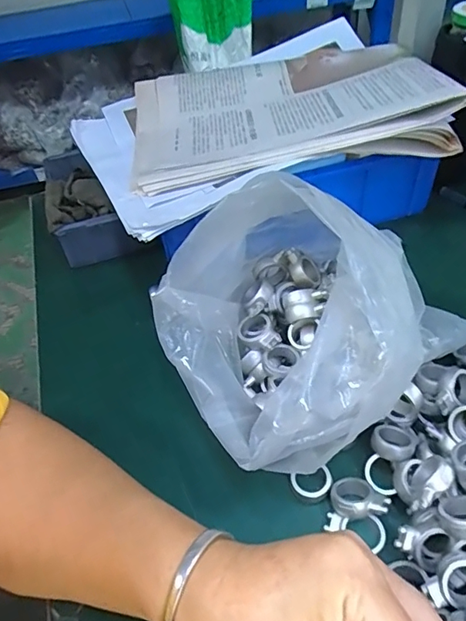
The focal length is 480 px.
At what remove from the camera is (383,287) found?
25.6 centimetres

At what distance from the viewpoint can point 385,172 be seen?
1.429ft

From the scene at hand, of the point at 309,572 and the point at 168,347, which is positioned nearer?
the point at 309,572

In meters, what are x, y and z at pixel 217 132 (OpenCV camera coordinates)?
(-0.014, -0.163, 0.434)

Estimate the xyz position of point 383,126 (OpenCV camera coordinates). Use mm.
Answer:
(121, -148, 382)

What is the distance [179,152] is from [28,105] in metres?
2.313

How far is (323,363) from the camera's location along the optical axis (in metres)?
0.280

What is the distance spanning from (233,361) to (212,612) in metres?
0.164

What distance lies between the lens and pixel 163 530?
23.4cm

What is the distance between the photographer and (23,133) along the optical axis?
2.250m

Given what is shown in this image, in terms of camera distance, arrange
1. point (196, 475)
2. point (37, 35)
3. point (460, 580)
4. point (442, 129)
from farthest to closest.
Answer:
point (37, 35) > point (442, 129) > point (196, 475) > point (460, 580)

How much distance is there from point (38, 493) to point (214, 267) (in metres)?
0.172

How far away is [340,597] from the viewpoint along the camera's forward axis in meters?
0.185

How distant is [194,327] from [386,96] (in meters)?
0.262

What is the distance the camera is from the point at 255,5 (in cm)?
144.3

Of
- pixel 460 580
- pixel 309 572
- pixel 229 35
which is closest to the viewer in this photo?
pixel 309 572

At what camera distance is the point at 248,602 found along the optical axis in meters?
0.195

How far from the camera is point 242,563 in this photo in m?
0.209

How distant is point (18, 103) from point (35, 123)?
0.231 metres

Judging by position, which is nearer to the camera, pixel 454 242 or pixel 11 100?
pixel 454 242

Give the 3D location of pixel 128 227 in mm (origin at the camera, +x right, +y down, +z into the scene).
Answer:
(-80, -64, 366)

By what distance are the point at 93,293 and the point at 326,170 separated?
25.1cm

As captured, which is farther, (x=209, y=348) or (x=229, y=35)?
(x=229, y=35)
